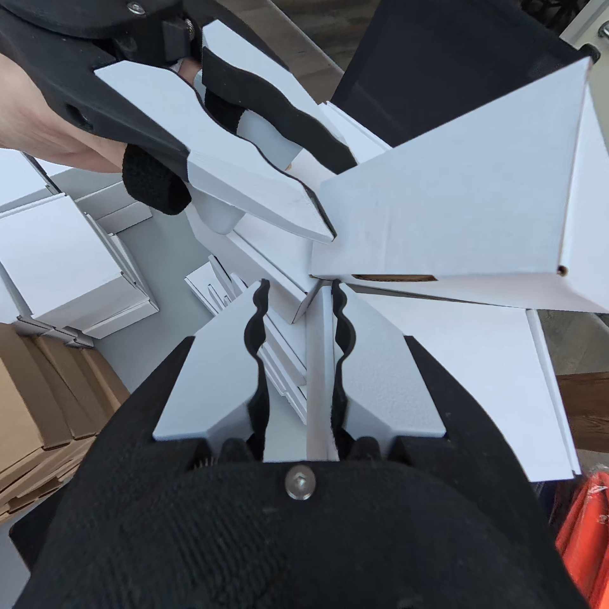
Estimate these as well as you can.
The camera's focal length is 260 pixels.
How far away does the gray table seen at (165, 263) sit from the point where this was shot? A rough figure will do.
52 cm
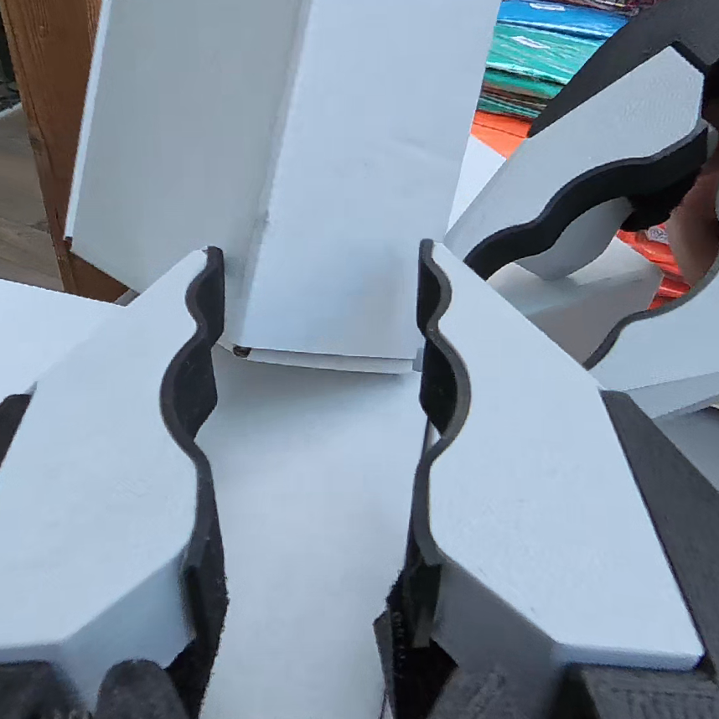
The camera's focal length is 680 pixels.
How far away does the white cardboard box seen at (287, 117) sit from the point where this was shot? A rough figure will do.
13 cm
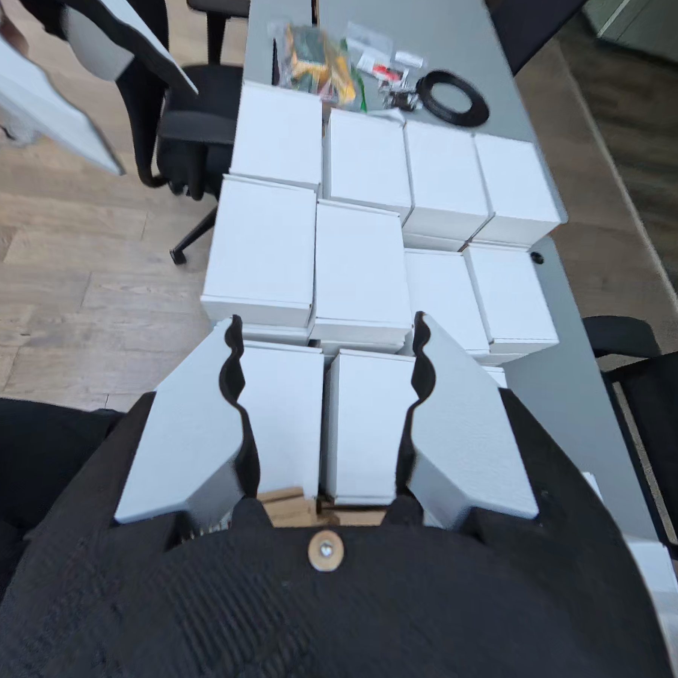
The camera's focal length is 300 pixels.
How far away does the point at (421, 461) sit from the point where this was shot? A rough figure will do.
7 cm
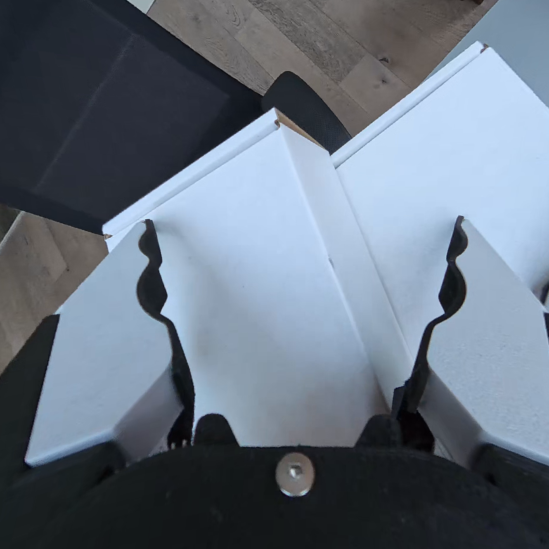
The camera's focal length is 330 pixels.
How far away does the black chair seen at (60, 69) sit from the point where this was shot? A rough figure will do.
54 cm
